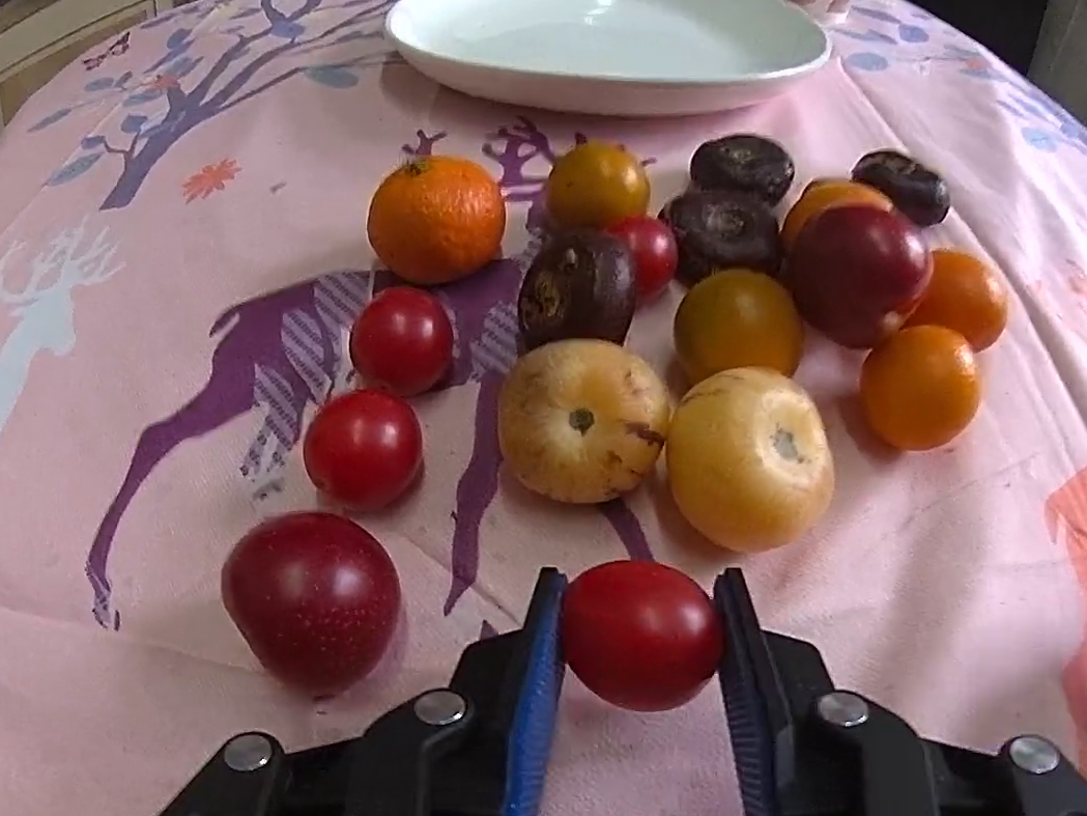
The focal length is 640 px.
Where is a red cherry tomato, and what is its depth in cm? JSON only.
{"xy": [641, 635], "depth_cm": 10.4}
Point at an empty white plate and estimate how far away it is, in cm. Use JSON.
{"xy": [605, 33], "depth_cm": 34.3}
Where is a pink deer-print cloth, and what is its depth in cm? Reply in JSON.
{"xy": [1009, 475], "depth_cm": 17.8}
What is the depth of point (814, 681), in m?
0.086
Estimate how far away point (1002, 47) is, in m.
1.136
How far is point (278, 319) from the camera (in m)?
0.189
